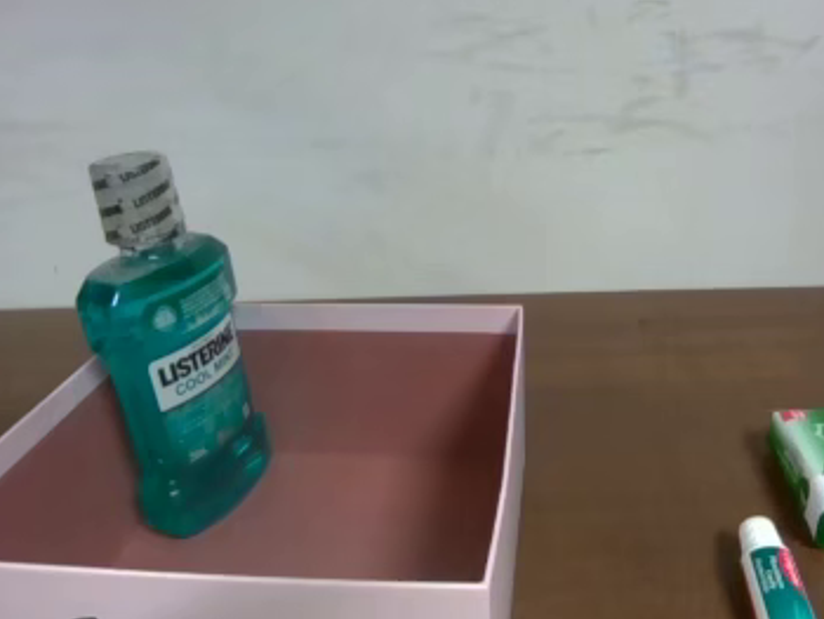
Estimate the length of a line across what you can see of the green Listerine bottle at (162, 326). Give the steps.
Physical size ≈ 17.7 cm
Edge pixels: (126, 154), (205, 527)
Apparent size = sqrt((205 - 126)^2 + (527 - 154)^2) = 381 px
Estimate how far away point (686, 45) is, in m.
0.538
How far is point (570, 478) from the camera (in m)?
0.409
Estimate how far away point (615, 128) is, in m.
0.567
